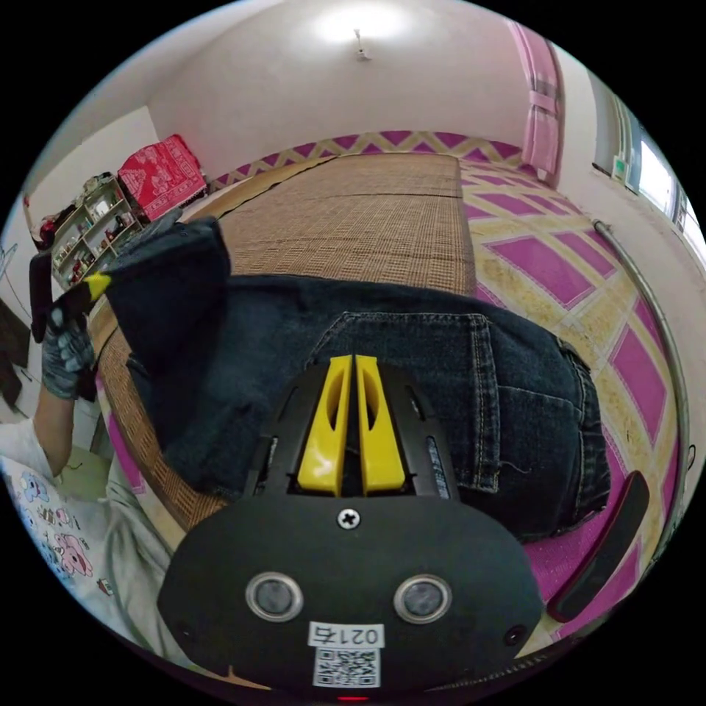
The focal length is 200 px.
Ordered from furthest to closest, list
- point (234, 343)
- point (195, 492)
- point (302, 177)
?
point (302, 177) → point (234, 343) → point (195, 492)

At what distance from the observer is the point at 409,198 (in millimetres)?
475

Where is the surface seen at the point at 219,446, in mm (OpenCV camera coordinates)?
(-145, 95, 183)

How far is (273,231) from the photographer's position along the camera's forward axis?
1.572ft

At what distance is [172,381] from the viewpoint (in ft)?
0.798

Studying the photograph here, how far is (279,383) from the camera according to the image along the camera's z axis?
21.4 centimetres

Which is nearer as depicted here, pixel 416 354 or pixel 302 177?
pixel 416 354

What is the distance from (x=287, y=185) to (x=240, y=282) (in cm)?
93.9

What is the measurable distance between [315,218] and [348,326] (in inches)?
17.01

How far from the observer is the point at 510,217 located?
36.9 cm

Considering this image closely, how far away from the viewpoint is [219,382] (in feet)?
0.746

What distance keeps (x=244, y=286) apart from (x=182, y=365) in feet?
0.543

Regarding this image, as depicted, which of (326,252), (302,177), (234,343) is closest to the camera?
(234,343)

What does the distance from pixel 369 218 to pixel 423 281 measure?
27.5 centimetres

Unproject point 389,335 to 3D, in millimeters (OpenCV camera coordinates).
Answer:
(37, -24, 216)

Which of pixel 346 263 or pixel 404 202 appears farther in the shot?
pixel 404 202

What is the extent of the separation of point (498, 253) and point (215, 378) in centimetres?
49.2

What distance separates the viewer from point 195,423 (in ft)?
0.663

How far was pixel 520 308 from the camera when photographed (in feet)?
0.737

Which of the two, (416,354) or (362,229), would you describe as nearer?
(416,354)

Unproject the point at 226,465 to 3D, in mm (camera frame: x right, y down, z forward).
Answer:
(-130, 110, 171)

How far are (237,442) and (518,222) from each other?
0.705 meters

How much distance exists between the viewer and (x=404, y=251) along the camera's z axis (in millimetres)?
325
